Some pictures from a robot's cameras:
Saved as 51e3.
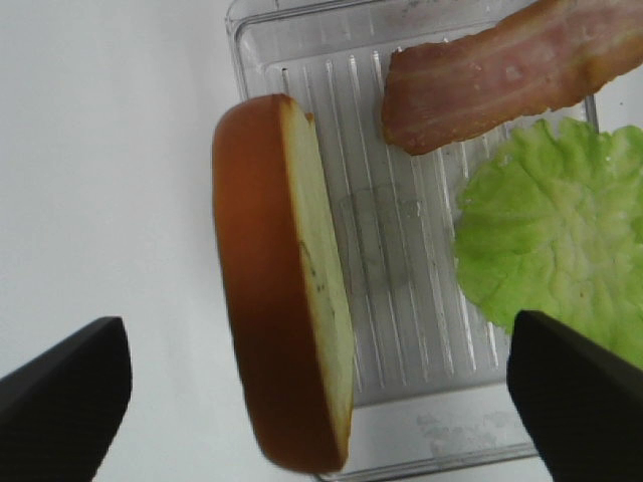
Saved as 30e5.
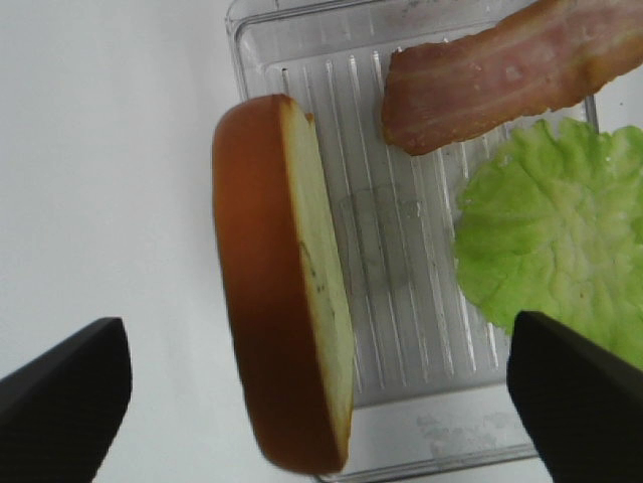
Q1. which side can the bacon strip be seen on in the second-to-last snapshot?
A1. Right

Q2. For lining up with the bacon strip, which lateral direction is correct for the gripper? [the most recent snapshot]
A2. Right

